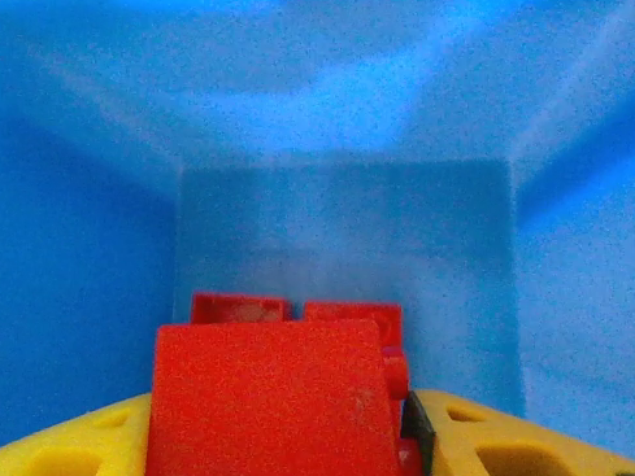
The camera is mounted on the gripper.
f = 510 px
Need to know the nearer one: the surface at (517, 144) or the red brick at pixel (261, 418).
red brick at pixel (261, 418)

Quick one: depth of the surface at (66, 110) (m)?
0.125

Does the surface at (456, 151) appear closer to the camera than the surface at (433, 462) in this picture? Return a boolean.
false

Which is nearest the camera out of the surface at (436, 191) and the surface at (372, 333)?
surface at (372, 333)

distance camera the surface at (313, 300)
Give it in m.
0.187

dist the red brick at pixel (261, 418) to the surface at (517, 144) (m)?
0.136

